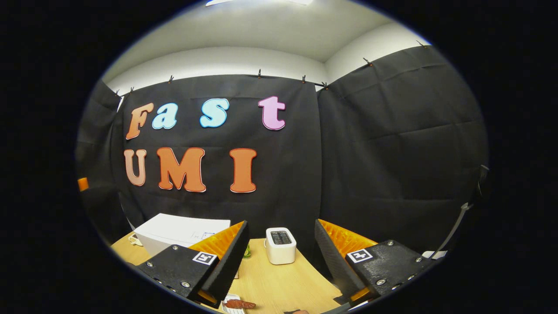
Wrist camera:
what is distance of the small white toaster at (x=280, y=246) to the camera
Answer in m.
0.516m.
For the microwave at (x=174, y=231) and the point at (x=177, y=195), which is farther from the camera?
The point at (x=177, y=195).
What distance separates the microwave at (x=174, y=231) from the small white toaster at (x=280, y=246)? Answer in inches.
19.0in.
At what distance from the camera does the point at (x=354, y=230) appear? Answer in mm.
702mm.
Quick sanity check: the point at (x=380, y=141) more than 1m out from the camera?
No.
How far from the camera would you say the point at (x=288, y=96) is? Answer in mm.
976mm.
